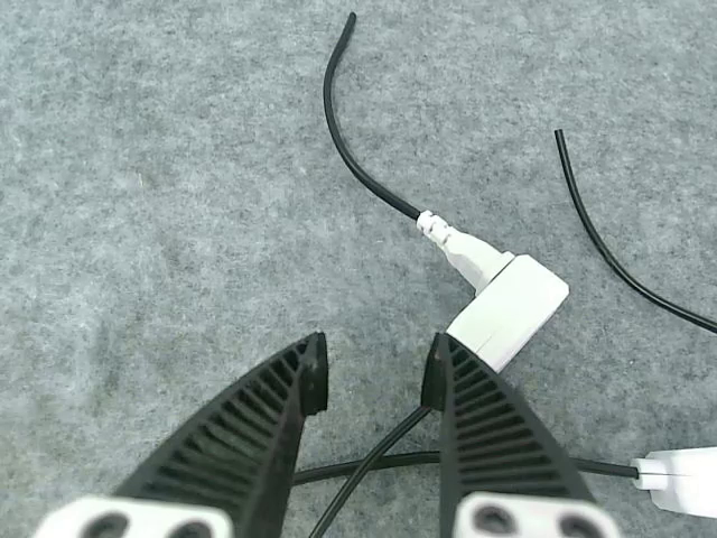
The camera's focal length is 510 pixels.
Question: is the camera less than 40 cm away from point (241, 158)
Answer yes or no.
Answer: yes

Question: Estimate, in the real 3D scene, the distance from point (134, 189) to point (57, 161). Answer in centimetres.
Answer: 3.5

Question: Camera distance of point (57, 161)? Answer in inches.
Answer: 8.0

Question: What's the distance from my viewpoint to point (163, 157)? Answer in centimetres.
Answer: 20.6

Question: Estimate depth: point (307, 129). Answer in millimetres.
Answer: 214

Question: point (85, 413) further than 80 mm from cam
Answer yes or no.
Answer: yes

